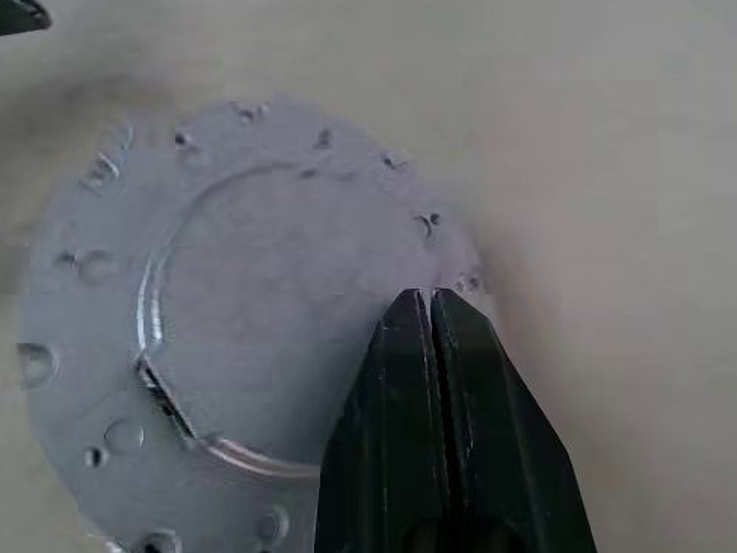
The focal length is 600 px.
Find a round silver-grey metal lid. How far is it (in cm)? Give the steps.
Pixel: (219, 268)
Edges: (101, 532), (334, 118)
Span in pixels = √((334 − 101)² + (532 − 118)²) = 475 px
Actual span ≈ 8.0 cm
Distance = focal length × actual span ÷ span in pixels = 600 × 8.0 ÷ 475 = 10.1 cm
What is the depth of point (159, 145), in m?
0.108
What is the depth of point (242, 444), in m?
0.088
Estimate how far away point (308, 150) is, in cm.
11.6
